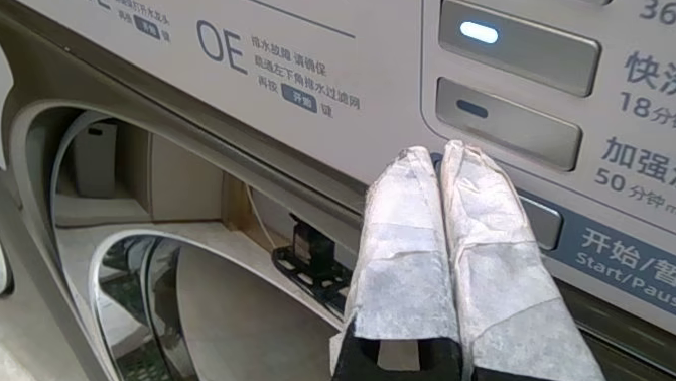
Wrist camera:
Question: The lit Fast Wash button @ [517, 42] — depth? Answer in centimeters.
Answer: 10.5 centimeters

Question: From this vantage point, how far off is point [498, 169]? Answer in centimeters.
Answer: 11.8 centimeters

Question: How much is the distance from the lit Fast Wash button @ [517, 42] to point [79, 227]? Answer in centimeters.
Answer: 36.5 centimeters

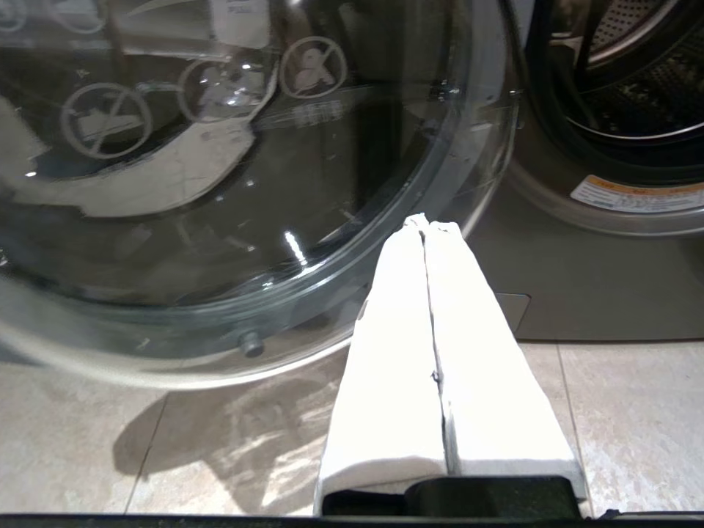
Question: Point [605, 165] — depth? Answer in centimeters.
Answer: 55.7 centimeters

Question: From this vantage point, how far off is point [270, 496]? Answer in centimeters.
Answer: 71.9 centimeters

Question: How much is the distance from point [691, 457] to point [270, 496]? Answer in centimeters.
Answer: 65.8 centimeters

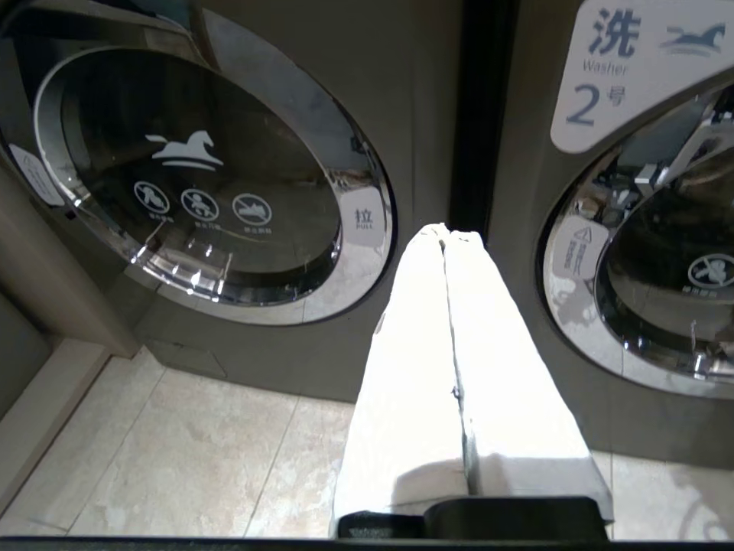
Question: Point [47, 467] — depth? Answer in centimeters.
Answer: 114.0 centimeters

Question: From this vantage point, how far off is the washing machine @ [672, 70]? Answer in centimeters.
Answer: 40.6 centimeters

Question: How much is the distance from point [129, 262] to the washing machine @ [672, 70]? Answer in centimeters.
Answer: 80.9 centimeters

